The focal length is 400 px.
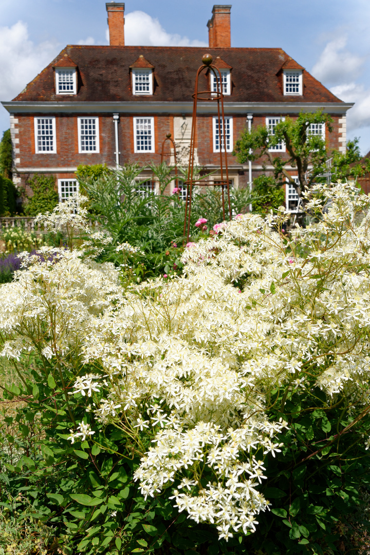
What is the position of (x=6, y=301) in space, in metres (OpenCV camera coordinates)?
(-0.88, 0.12, 1.98)

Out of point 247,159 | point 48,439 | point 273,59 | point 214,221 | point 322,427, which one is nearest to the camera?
point 322,427

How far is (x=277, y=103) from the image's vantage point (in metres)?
20.6

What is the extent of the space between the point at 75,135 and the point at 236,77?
30.6 ft

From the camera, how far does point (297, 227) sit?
6.35 ft

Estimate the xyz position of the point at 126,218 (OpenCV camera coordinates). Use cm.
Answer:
(-72, -72, 486)

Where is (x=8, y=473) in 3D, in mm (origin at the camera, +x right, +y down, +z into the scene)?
(-1087, 1207, 2463)

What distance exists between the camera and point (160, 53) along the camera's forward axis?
22391 mm

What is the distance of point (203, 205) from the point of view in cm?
582

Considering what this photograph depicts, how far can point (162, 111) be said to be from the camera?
66.4 feet

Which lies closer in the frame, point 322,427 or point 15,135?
point 322,427

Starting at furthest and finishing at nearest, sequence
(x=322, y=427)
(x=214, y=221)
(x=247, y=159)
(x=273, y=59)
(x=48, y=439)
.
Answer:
(x=273, y=59)
(x=247, y=159)
(x=214, y=221)
(x=48, y=439)
(x=322, y=427)

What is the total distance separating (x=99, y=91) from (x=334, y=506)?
2183 cm

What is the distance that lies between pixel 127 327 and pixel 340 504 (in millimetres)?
1243

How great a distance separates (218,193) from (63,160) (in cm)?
1630

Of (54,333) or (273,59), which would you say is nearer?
(54,333)

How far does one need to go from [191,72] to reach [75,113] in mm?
6726

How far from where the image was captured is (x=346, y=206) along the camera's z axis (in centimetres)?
187

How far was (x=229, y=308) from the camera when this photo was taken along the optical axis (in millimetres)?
1947

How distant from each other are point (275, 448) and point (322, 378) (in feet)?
1.07

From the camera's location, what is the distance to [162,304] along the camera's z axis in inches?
81.7

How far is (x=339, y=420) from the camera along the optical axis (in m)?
1.61

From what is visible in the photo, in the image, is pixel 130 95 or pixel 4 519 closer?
pixel 4 519
